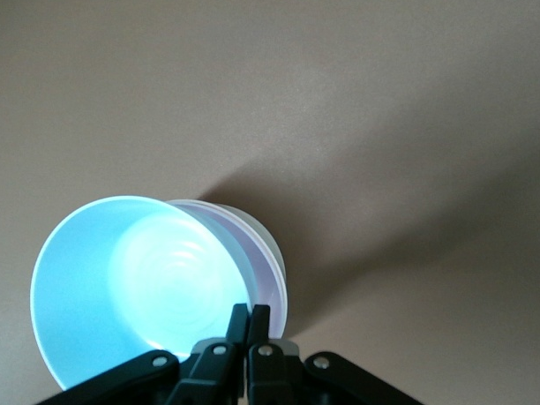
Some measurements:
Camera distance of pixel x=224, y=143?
23.7 cm or so.

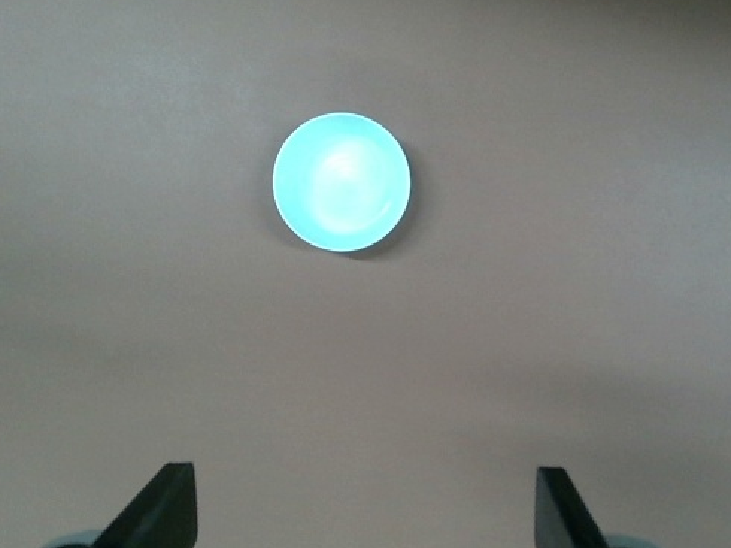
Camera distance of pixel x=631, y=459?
54.4 cm or so.

